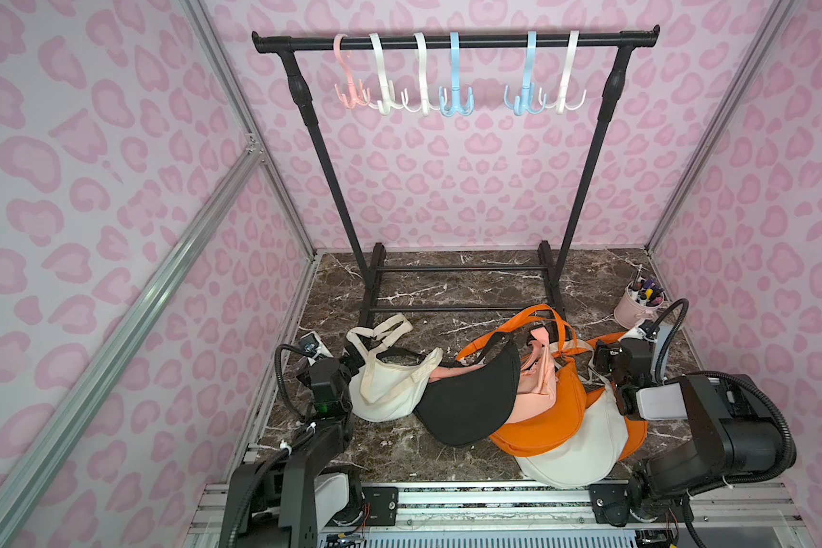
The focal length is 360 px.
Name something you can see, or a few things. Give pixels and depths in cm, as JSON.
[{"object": "cream bag striped strap", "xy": [380, 389], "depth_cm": 89.8}, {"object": "pink shoulder bag", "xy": [537, 388], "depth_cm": 82.0}, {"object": "black sling bag", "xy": [463, 405], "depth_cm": 85.4}, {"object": "large orange crescent bag", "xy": [637, 429], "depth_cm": 79.9}, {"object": "cream white crescent bag", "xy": [598, 446], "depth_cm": 78.6}, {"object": "small orange sling bag", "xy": [557, 432], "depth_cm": 79.1}]
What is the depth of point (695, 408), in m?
0.49
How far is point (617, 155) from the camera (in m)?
1.01
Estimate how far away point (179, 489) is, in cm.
71.5
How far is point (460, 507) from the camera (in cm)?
76.0
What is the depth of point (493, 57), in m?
0.83
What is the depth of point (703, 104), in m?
0.90
